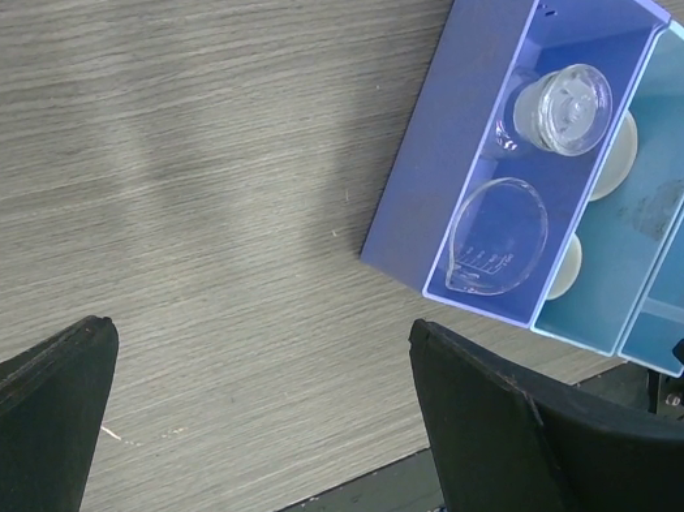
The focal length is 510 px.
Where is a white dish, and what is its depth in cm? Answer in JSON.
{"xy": [620, 158], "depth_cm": 31.5}
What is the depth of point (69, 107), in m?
0.236
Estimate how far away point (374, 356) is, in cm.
33.1
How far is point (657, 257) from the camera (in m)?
0.291
